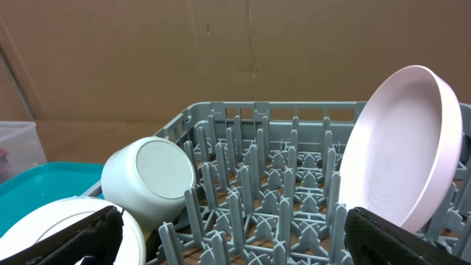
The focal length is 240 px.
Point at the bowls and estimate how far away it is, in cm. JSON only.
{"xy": [151, 177], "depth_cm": 27.1}
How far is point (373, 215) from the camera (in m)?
0.081
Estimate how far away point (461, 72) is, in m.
0.480
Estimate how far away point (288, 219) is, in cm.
24.0
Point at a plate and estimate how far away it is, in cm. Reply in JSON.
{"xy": [401, 147], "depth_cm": 24.4}
